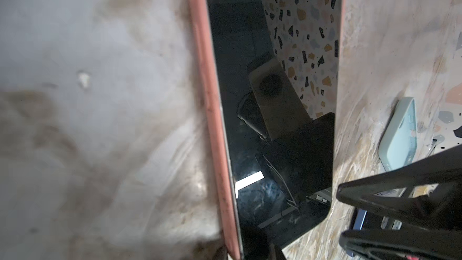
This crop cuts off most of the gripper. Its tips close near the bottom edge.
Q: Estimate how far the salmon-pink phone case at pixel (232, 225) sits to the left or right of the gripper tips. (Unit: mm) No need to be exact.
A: left: 7 mm
